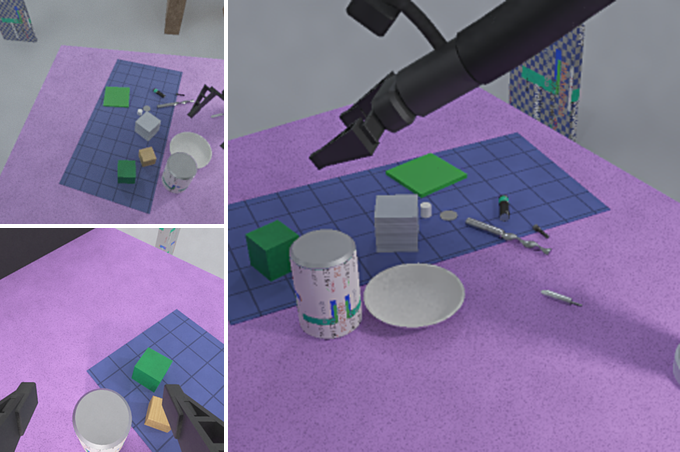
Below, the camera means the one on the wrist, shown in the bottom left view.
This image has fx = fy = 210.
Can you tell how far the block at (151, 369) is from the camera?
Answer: 0.365m.
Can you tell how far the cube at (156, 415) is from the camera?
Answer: 0.331m.
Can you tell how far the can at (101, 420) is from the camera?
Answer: 0.256m.
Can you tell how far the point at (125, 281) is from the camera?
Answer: 0.570m.
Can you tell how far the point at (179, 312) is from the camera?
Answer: 0.508m.
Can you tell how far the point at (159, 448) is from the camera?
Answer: 0.340m.
